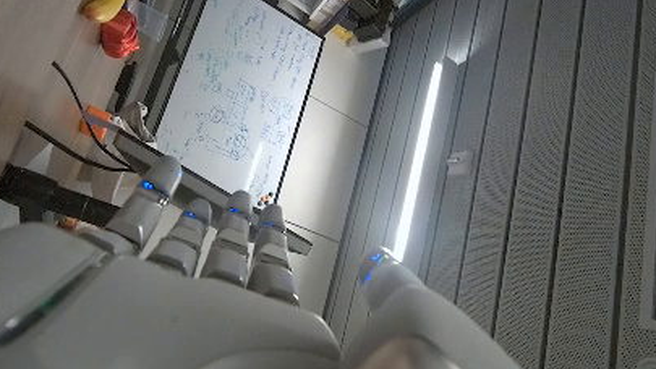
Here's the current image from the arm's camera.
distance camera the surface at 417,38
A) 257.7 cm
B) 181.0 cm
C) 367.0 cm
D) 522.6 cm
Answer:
A) 257.7 cm
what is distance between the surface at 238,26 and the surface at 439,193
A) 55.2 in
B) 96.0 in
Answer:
A) 55.2 in
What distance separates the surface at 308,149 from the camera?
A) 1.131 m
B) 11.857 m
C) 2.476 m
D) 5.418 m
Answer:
C) 2.476 m
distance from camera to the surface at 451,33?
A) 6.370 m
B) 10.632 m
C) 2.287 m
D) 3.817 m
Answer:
C) 2.287 m
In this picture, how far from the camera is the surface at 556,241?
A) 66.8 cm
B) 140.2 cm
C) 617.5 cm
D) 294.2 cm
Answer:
B) 140.2 cm
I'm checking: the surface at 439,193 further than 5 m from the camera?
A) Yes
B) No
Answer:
B) No
